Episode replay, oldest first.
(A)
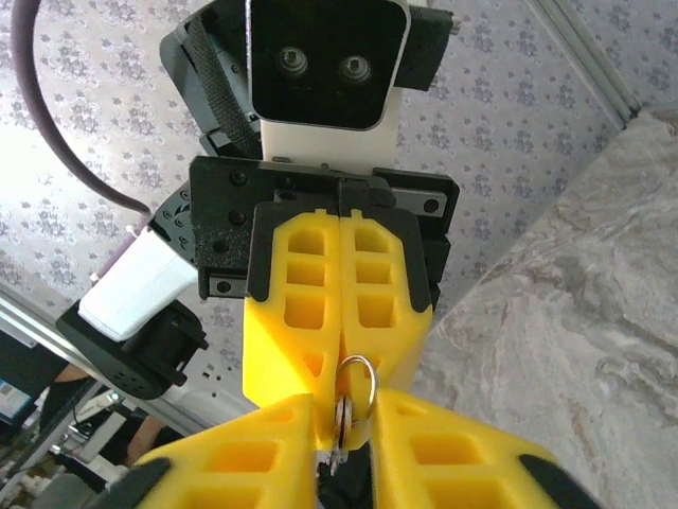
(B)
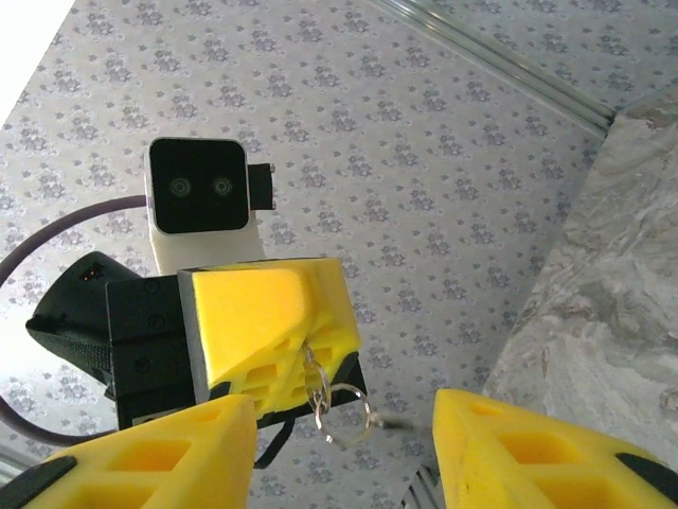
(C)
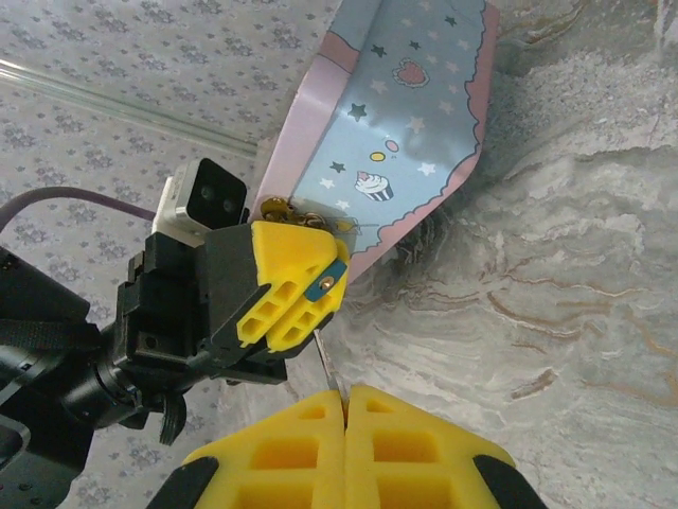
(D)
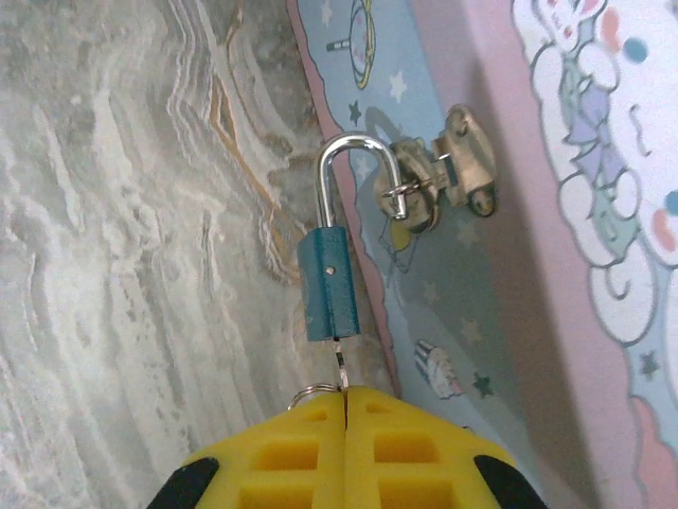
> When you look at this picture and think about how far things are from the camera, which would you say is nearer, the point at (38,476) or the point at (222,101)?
The point at (38,476).
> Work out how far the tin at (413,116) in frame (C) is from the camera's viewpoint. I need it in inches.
6.1 inches.
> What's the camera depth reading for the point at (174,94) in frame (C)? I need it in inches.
31.6 inches.
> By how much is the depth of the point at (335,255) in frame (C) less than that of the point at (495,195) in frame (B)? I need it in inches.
22.1 inches.
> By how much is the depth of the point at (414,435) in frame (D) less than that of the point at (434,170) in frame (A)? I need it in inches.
27.2 inches.
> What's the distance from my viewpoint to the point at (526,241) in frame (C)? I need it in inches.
7.6 inches.
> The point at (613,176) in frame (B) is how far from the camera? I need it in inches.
24.8 inches.
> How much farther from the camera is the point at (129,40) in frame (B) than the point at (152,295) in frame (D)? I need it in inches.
23.3 inches.
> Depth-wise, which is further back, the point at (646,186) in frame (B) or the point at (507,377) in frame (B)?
The point at (507,377) in frame (B).
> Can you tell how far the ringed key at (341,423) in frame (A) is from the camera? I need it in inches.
3.6 inches.
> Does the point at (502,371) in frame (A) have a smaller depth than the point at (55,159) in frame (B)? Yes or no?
Yes.
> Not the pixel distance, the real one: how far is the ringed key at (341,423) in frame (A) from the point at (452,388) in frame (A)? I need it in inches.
22.8 inches.
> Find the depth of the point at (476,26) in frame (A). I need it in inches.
28.2 inches.
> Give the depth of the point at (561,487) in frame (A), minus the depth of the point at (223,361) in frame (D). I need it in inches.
-2.5 inches.
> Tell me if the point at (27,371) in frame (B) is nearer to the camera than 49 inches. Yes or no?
Yes.
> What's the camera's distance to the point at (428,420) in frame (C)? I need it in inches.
3.0 inches.
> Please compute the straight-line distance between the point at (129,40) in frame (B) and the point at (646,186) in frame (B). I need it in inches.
32.9 inches.
